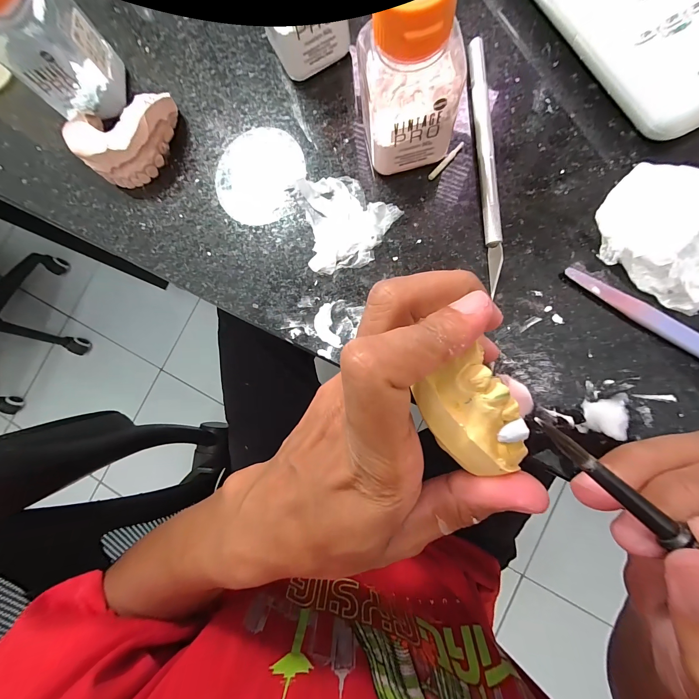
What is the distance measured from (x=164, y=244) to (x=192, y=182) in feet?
0.136

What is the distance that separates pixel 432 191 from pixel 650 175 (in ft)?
0.316

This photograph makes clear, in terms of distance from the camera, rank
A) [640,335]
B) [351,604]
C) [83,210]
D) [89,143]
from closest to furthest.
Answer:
[640,335]
[89,143]
[83,210]
[351,604]

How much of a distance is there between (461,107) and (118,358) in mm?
1619

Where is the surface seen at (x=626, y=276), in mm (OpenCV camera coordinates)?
(135, -35, 150)

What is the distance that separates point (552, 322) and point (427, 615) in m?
0.288

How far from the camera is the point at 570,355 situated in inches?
5.94

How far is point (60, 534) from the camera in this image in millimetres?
398

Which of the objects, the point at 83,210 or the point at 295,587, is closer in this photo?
the point at 83,210

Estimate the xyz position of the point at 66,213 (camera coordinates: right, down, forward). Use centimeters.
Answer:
(-17.6, -8.4, 19.1)

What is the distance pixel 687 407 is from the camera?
14.2 cm

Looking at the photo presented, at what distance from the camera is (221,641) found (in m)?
0.203

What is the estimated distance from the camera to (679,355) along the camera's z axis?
14.5 cm

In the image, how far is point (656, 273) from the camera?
5.64 inches

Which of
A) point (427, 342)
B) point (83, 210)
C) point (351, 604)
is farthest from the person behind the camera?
point (351, 604)

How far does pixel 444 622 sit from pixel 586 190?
34.9 centimetres

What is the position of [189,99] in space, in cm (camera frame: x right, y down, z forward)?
(-10.0, -15.6, 19.3)

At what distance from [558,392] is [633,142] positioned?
0.134m

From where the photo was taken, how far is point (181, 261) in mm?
181

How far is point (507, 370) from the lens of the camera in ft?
0.505

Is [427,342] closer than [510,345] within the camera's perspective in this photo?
Yes

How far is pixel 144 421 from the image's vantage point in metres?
1.011

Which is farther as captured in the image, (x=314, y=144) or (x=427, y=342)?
(x=314, y=144)
